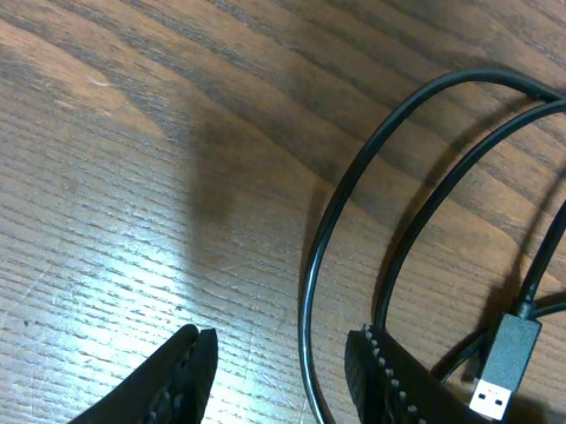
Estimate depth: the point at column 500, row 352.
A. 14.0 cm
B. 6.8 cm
A. 14.0 cm
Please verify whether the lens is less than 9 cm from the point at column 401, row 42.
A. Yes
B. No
B. No
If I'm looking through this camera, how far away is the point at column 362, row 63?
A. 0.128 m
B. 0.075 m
A. 0.128 m
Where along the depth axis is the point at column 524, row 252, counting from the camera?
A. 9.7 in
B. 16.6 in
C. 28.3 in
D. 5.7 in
D. 5.7 in
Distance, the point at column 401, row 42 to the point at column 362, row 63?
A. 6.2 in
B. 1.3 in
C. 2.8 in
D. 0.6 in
D. 0.6 in
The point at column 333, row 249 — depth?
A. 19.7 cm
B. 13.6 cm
B. 13.6 cm
